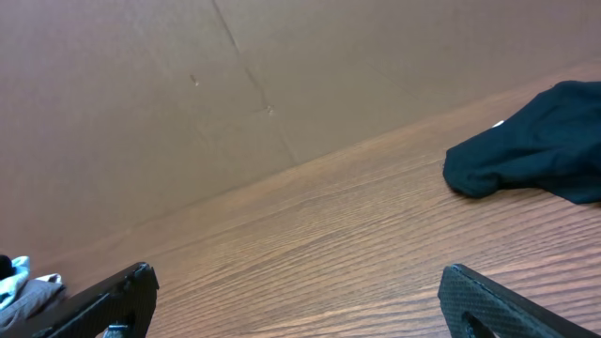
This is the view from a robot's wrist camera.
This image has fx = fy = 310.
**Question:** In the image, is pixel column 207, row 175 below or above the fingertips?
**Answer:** above

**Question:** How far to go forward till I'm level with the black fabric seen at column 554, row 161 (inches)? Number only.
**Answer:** 7.9

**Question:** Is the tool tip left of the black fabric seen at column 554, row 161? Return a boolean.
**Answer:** true

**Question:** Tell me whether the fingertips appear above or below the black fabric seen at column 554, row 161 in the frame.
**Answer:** below

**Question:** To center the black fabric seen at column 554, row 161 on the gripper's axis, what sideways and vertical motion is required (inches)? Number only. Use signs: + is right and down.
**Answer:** [9.8, 1.8]

